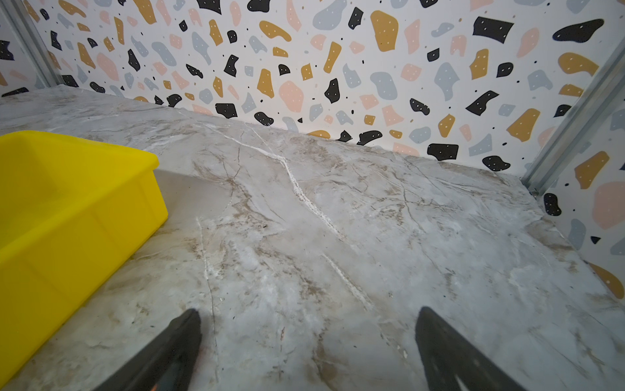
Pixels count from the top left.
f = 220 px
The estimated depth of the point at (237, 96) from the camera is 0.512 meters.
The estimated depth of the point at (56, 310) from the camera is 0.163 meters.
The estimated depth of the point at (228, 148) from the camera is 0.406 meters.
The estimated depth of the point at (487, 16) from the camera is 0.340 meters.
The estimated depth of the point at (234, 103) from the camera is 0.523 meters.
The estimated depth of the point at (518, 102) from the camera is 0.384 meters.
